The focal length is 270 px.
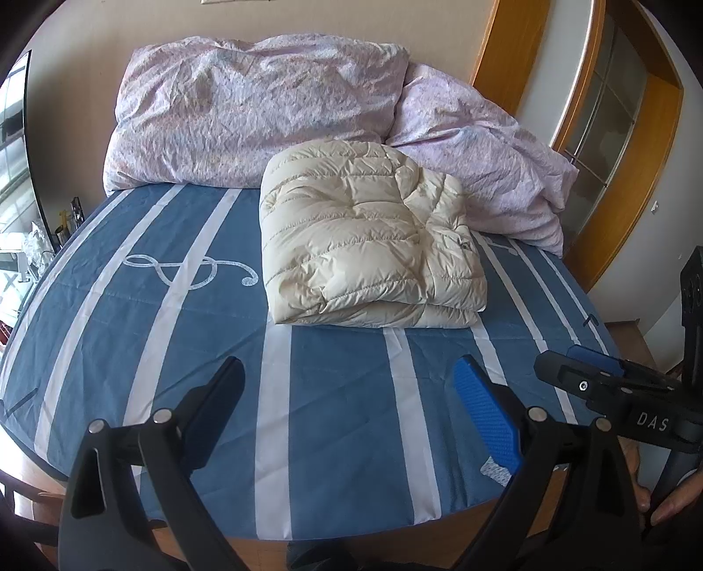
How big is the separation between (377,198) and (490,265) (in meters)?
0.28

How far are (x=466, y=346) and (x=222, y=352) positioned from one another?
11.47 inches

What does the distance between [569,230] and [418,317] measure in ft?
5.44

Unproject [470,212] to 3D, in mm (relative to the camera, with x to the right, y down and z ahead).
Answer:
(276, -175, 557)

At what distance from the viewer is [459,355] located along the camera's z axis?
0.31 metres

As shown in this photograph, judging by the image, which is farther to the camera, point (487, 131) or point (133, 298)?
point (487, 131)

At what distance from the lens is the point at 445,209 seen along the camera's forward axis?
376 mm

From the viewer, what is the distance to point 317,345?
28.8 cm

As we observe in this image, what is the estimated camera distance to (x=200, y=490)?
14.9 centimetres

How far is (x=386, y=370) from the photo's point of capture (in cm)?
28.3

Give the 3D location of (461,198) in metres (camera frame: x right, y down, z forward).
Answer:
(0.177, -0.144, 0.386)

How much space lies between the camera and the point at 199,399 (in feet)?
0.24

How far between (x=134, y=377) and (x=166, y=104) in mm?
496

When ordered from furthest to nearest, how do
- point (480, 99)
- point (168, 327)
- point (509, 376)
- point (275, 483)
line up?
1. point (480, 99)
2. point (509, 376)
3. point (168, 327)
4. point (275, 483)

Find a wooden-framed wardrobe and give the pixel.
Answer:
(615, 131)

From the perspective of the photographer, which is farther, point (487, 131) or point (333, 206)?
point (487, 131)

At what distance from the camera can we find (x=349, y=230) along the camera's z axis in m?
0.30

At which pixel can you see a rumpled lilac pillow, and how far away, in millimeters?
[246,110], 405 millimeters

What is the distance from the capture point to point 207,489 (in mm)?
152
